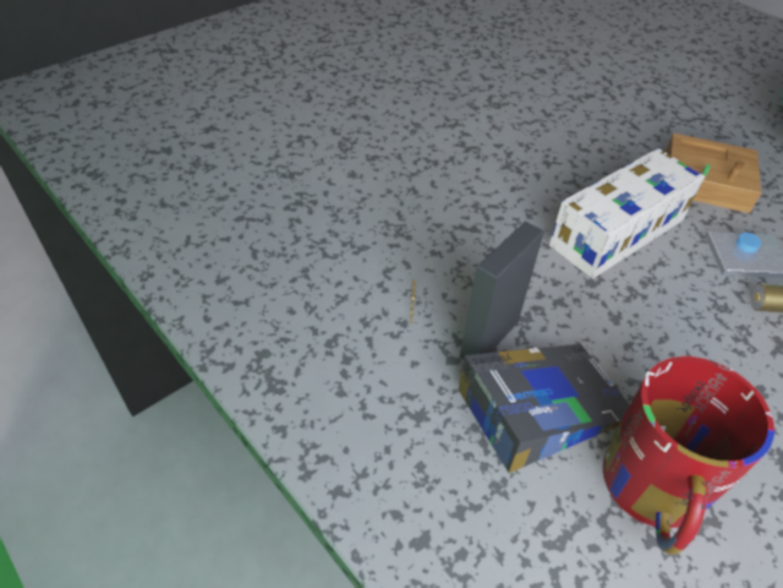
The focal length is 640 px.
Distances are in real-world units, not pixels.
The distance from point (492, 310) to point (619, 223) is 18 centimetres.
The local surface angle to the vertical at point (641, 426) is 0 deg.
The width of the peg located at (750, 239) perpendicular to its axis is 2 centimetres.
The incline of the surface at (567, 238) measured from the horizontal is 90 deg.
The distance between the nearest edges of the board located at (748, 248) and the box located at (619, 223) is 3 centimetres.
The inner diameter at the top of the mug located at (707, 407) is 7 centimetres.
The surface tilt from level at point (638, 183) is 0 deg.
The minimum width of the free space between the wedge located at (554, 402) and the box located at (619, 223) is 8 centimetres.
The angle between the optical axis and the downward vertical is 42 deg.
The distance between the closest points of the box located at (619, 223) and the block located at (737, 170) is 2 centimetres.
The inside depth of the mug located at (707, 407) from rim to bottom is 10 centimetres.
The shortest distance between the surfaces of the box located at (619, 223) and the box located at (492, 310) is 10 centimetres.
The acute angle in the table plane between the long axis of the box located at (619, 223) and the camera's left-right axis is 37 deg.
